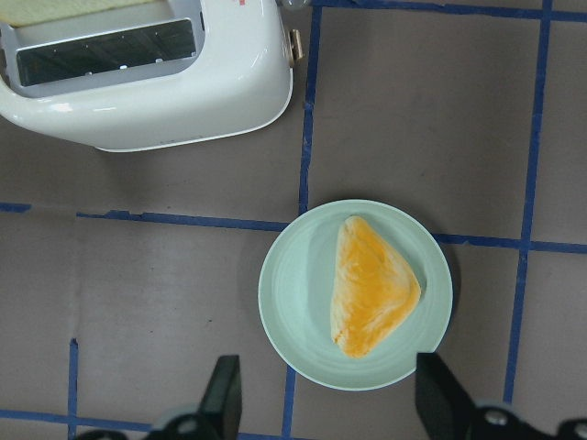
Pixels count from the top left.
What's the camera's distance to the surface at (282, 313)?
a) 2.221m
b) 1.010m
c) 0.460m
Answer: c
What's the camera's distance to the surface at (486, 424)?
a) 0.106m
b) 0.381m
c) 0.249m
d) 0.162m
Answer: a
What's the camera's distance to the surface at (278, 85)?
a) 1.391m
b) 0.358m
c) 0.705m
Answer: b
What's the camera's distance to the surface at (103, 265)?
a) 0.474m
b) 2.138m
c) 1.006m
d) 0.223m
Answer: a
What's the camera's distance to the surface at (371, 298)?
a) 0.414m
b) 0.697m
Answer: a
